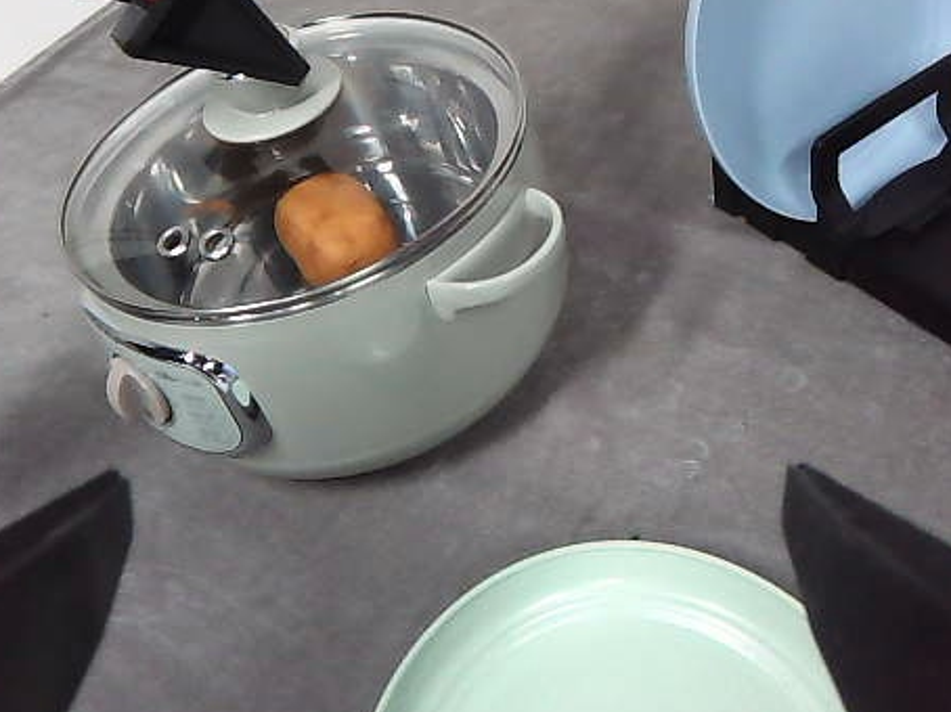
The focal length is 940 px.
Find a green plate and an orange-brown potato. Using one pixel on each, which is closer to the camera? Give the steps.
Green plate: pixel (604, 660), depth ≈ 38.6 cm
Orange-brown potato: pixel (336, 231), depth ≈ 48.6 cm
Compare the depths: 38.6 < 48.6
Closer to the camera: green plate
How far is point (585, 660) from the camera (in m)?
0.39
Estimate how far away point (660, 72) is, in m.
0.69
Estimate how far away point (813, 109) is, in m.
0.52
